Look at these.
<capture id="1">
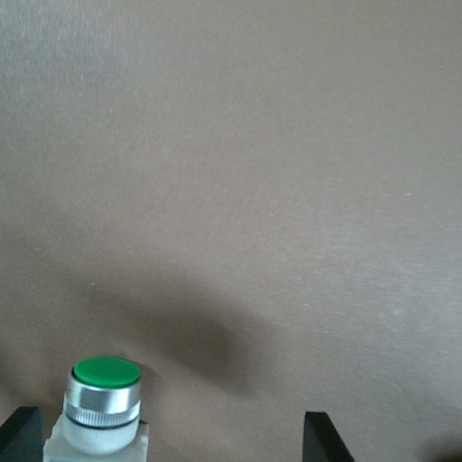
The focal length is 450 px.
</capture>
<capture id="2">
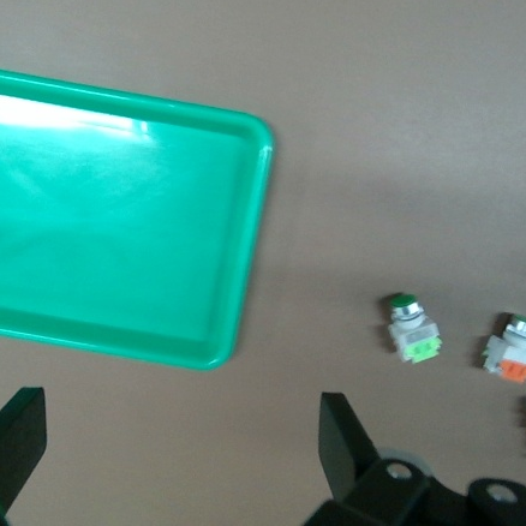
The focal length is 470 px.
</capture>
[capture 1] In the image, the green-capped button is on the left.
